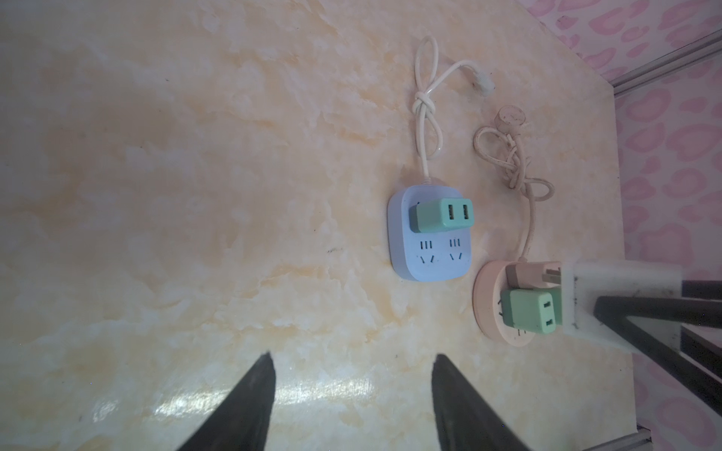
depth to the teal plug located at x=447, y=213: 0.22 m
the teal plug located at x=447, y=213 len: 0.06 m
